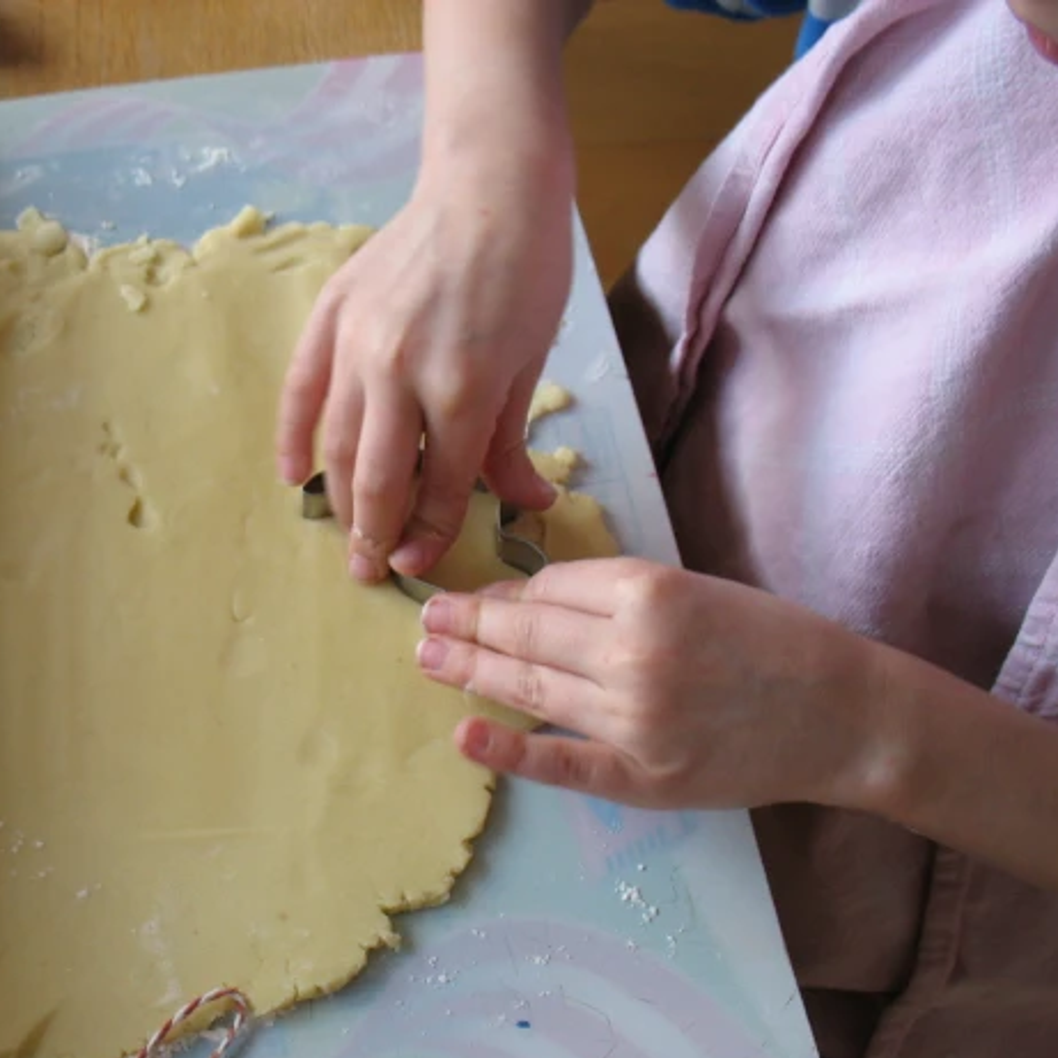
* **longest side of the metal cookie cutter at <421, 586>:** 7.9 centimeters
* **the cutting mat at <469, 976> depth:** 50.6 centimeters
